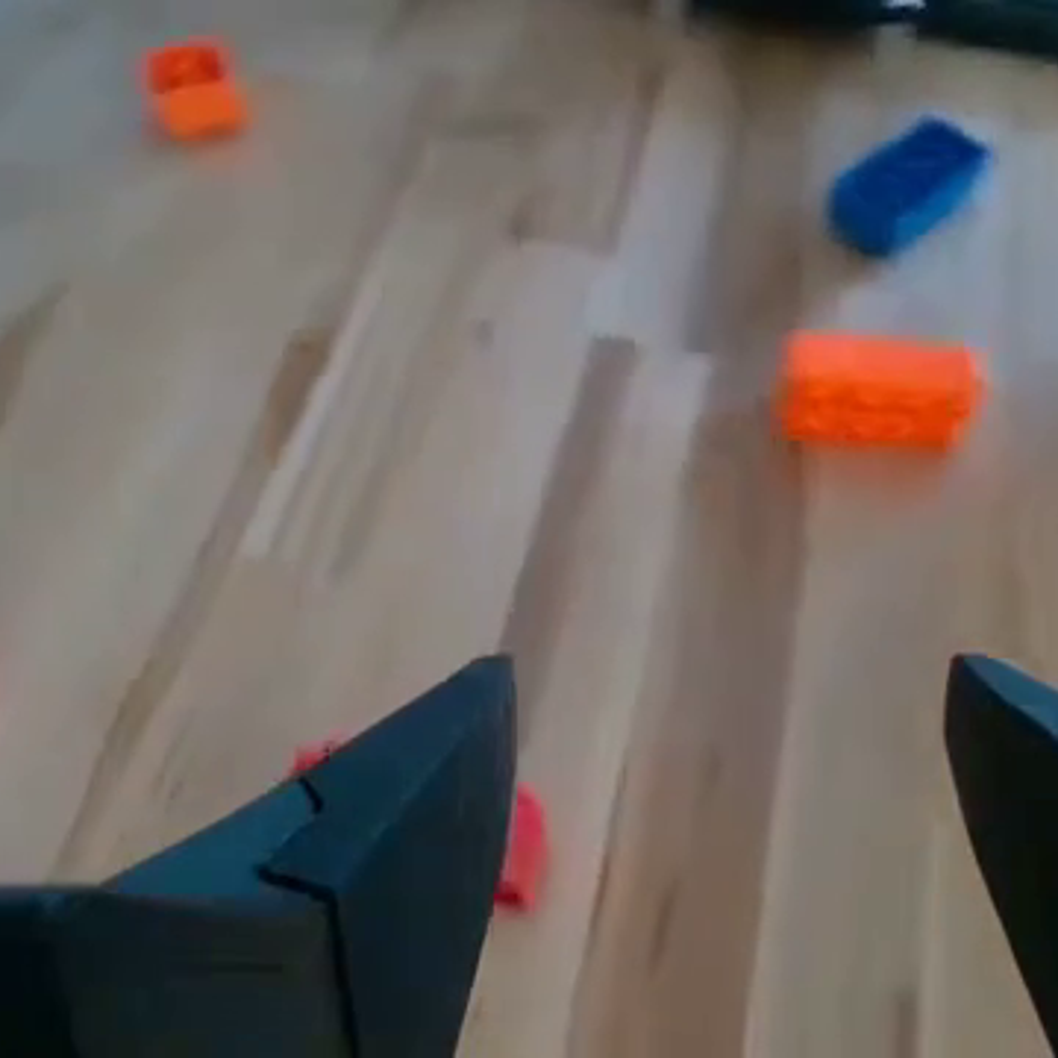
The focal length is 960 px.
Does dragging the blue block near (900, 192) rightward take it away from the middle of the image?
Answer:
yes
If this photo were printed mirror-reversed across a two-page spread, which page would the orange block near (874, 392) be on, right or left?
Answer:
left
